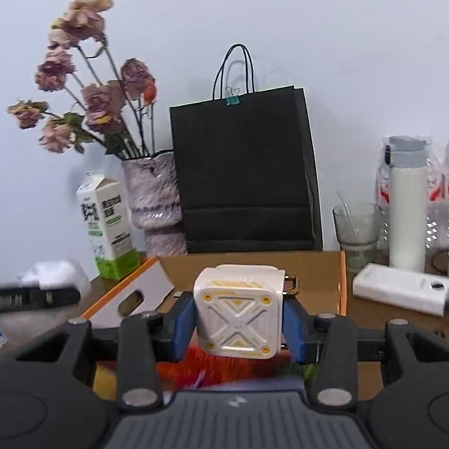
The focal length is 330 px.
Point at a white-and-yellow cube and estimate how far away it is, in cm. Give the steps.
Location: (238, 299)
Edges: (196, 308), (281, 313)
Apparent span = sqrt((281 - 196)^2 + (313 - 308)^2) = 85 px
Real span: about 3.4 cm
Depth = focal length * real span / apparent span = 330 * 3.4 / 85 = 13.2 cm
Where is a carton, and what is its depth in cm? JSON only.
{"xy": [105, 214], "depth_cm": 63.0}
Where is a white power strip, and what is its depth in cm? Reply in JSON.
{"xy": [405, 289], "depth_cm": 42.2}
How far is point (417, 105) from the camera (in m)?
0.519
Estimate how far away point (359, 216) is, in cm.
51.8
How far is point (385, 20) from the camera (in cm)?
48.3
